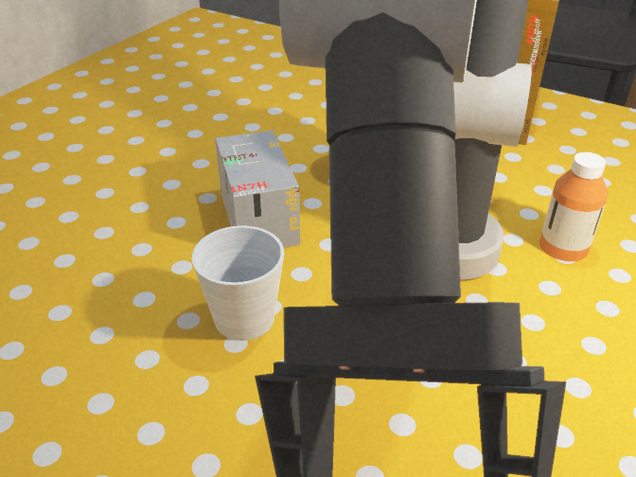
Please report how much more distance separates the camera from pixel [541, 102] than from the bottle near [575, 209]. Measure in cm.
33.0
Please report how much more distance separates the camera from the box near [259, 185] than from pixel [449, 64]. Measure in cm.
39.8
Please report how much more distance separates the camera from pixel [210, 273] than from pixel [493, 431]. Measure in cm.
36.6
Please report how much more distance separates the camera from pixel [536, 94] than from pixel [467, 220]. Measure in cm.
19.3
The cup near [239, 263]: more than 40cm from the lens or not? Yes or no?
Yes.
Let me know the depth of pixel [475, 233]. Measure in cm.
66.9
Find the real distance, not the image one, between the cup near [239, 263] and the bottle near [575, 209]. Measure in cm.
34.2
